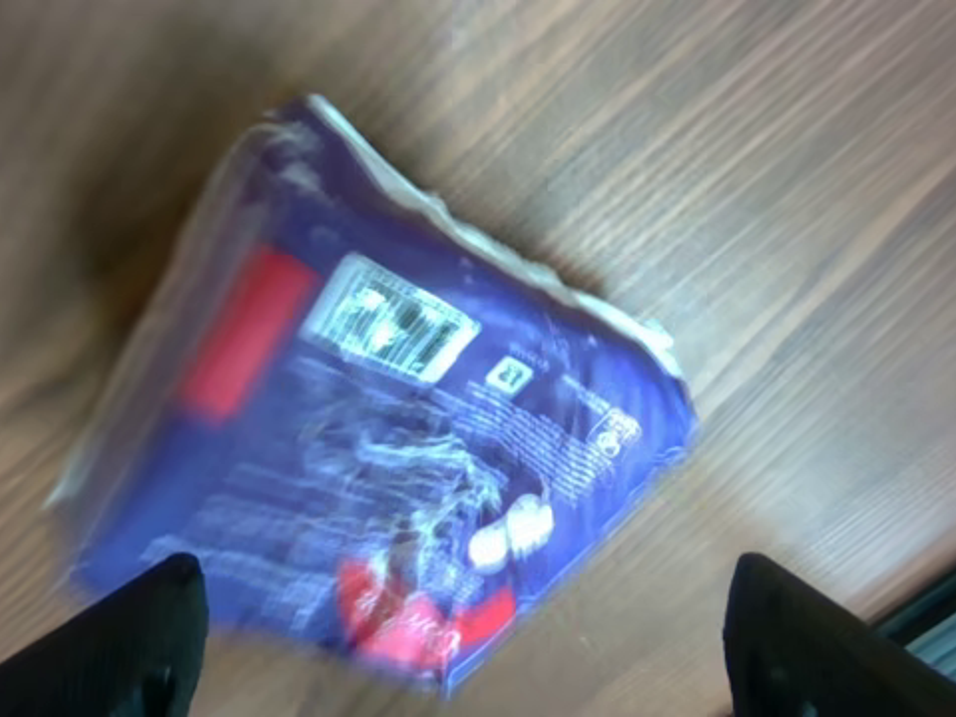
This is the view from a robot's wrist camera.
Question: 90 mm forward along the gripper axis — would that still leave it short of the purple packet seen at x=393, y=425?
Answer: No

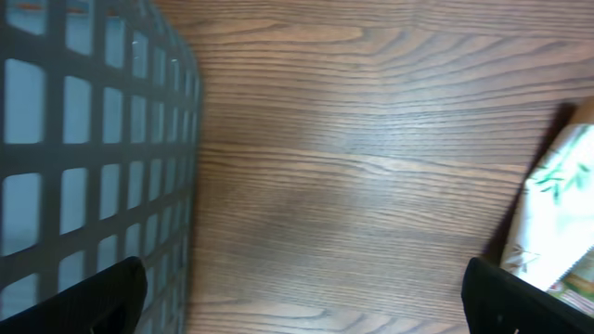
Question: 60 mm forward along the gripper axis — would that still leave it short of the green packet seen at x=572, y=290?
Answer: Yes

